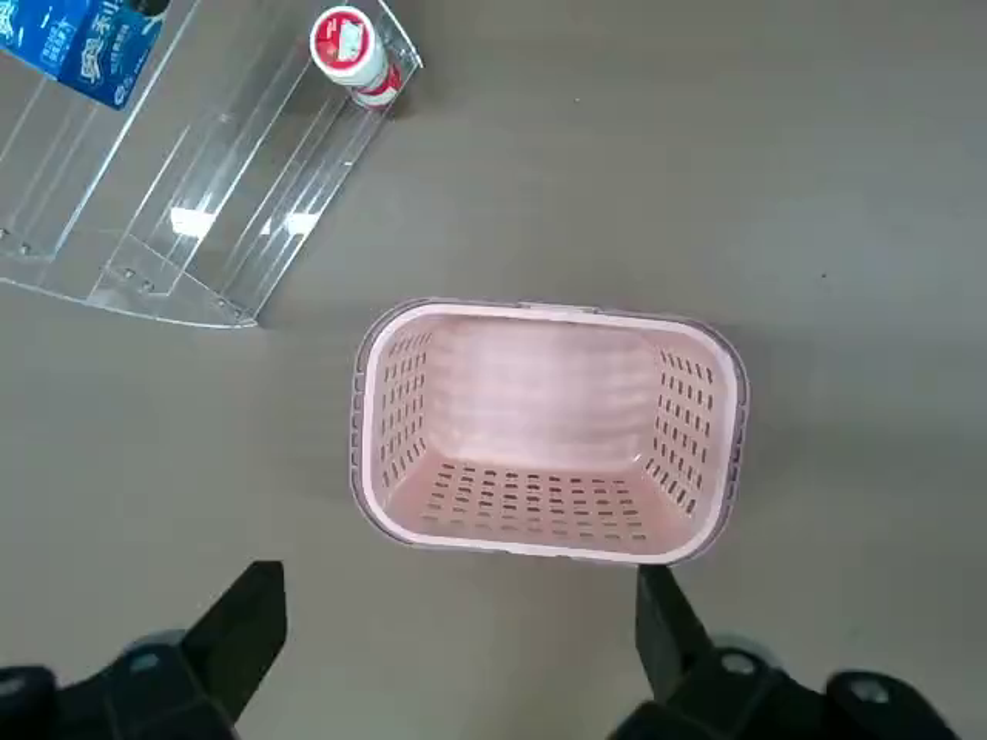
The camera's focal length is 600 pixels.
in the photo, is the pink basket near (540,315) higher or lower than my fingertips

higher

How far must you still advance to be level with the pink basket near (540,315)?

30.7cm

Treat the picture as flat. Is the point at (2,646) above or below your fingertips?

below

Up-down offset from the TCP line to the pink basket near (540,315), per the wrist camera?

6.0cm up

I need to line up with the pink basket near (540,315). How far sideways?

3.6cm to the right

